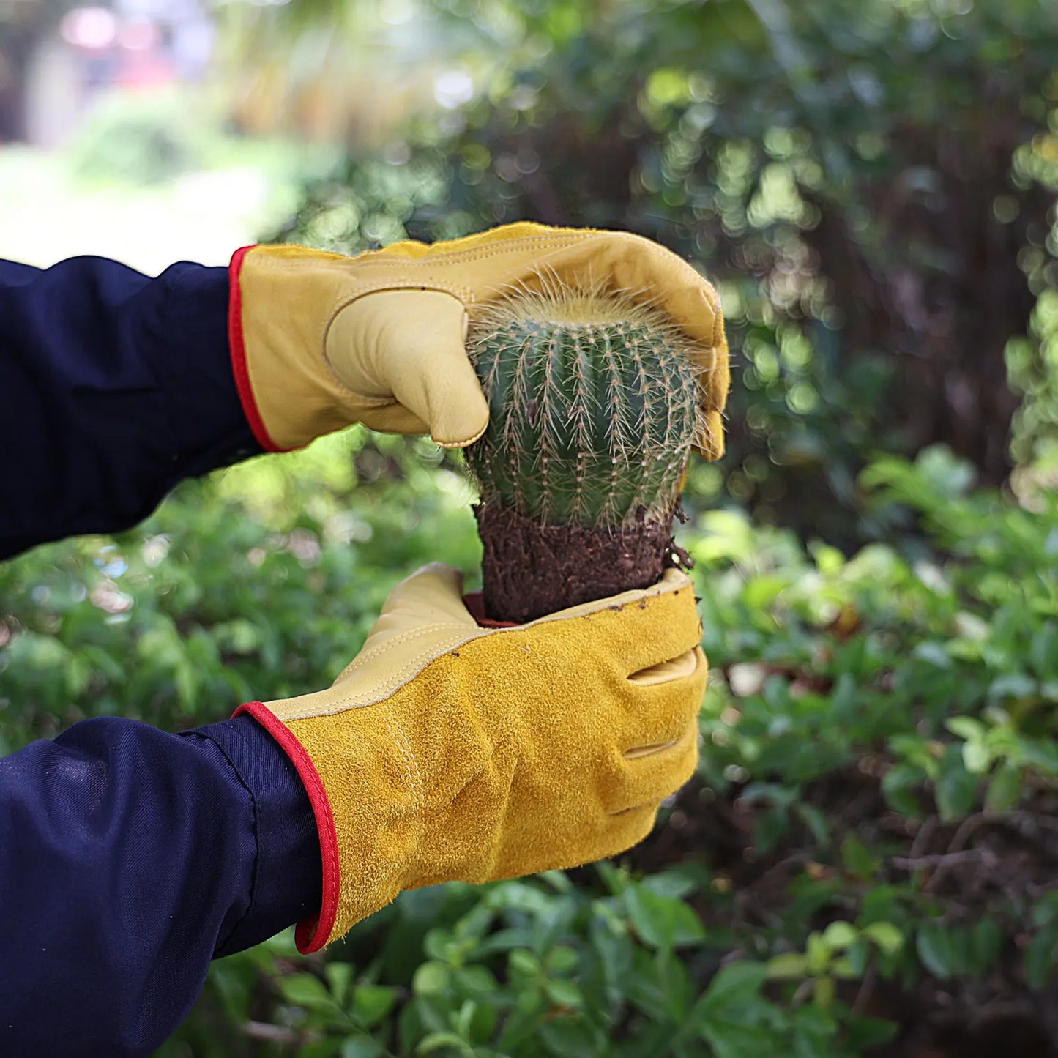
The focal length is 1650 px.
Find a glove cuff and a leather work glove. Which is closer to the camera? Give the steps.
Glove cuff: at (325, 829), depth: about 62.1 cm
Leather work glove: at (420, 328), depth: about 73.5 cm
Comparison: 62.1 < 73.5
Answer: glove cuff
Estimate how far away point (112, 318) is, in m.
0.787
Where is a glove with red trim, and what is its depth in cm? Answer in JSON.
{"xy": [493, 742], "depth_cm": 66.6}
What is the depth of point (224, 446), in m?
0.811
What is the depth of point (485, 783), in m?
0.660
